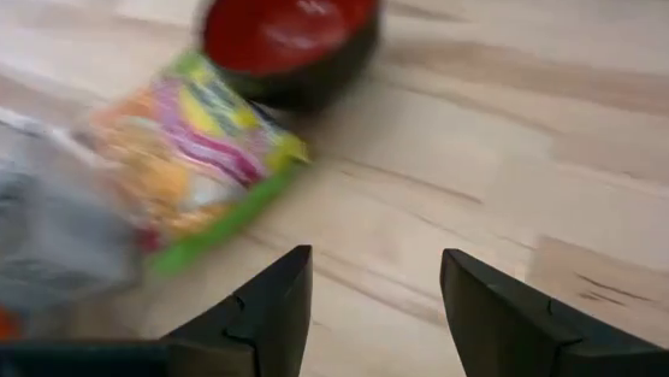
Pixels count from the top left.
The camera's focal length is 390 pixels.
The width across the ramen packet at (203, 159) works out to 9.4cm.
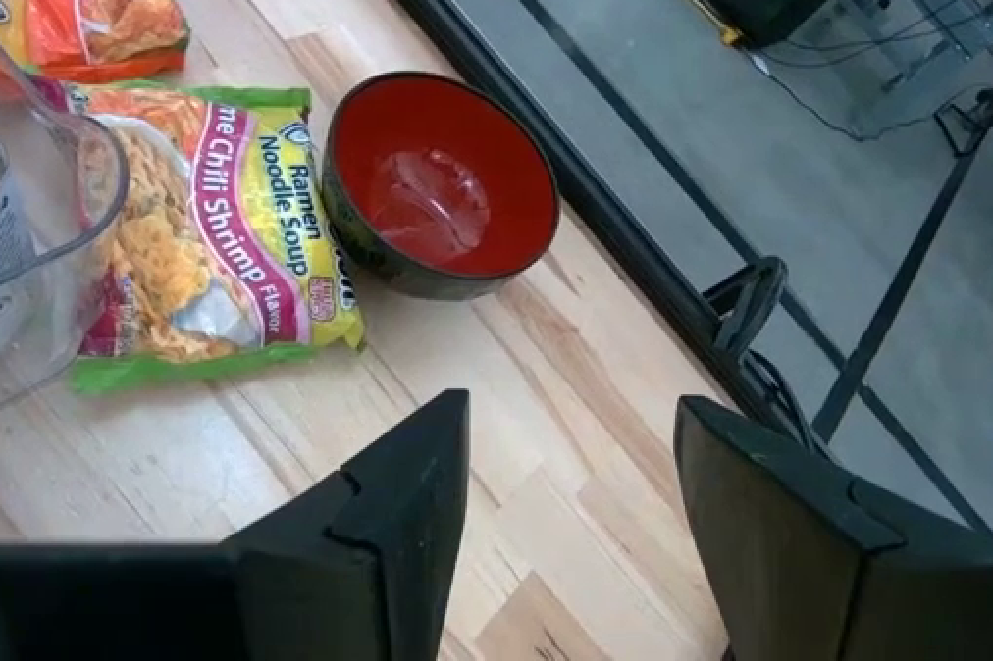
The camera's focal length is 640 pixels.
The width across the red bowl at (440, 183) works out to 11.2cm.
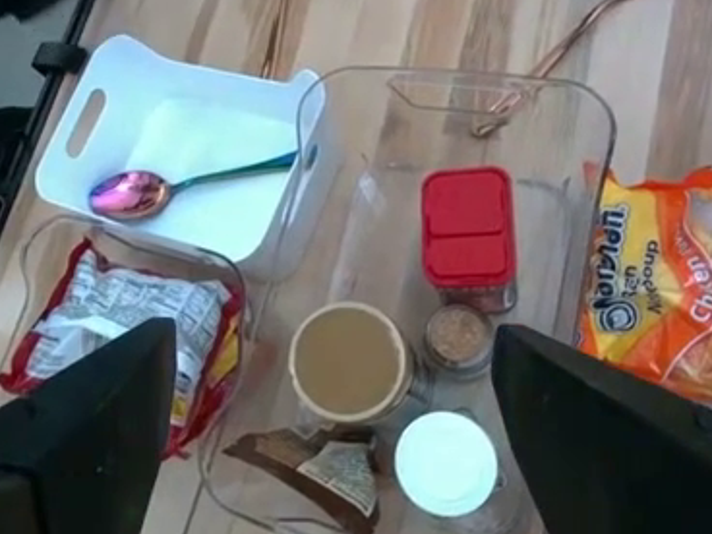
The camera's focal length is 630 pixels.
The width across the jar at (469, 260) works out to 4.7cm.
